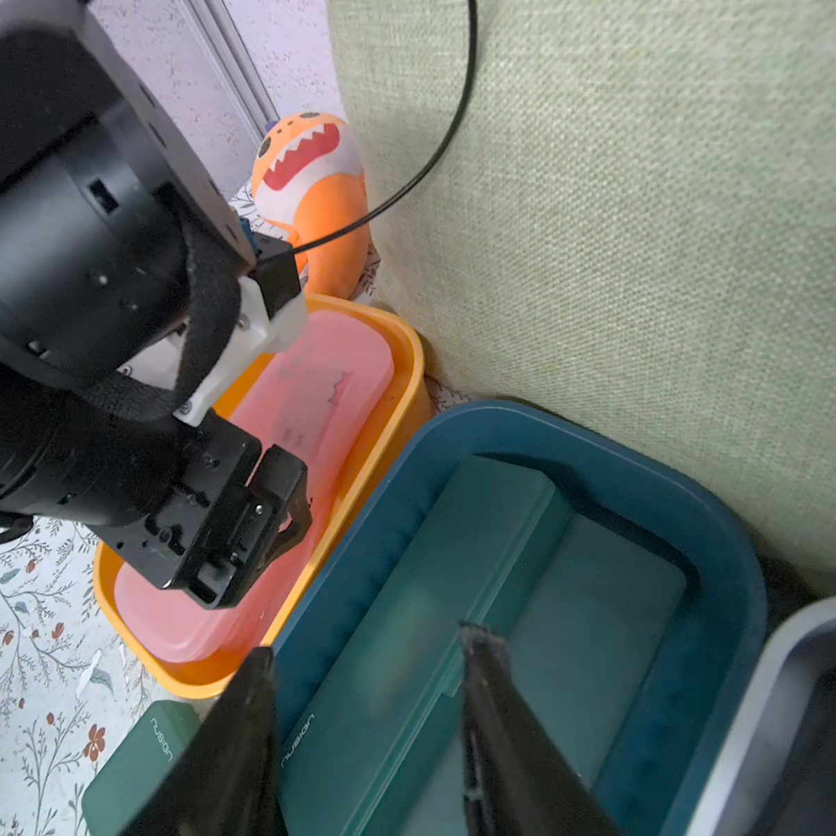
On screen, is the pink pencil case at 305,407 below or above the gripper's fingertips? Above.
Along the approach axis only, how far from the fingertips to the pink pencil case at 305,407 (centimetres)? 21.8
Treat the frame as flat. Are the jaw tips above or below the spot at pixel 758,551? Below.
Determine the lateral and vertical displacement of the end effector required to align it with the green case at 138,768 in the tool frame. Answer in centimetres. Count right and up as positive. (-13.5, -20.9)
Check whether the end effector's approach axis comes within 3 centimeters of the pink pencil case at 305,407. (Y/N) N.
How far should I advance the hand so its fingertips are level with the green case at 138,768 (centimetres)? 9.3
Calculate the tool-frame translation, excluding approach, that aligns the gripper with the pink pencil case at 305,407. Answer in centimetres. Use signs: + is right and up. (-4.3, -5.1)
